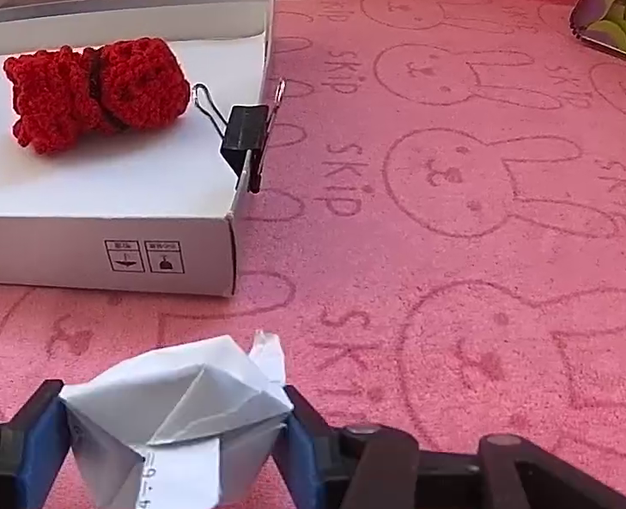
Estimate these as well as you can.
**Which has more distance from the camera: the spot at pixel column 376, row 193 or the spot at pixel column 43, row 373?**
The spot at pixel column 376, row 193

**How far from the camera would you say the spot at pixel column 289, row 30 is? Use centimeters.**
40.2 cm

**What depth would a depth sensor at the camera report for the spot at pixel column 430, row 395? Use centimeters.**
19.7 cm

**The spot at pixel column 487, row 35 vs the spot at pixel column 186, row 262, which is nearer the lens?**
The spot at pixel column 186, row 262

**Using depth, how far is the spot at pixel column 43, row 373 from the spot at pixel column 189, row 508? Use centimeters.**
11.6 cm

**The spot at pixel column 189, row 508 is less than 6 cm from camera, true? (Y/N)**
N

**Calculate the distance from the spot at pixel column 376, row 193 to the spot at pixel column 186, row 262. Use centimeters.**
9.6 cm

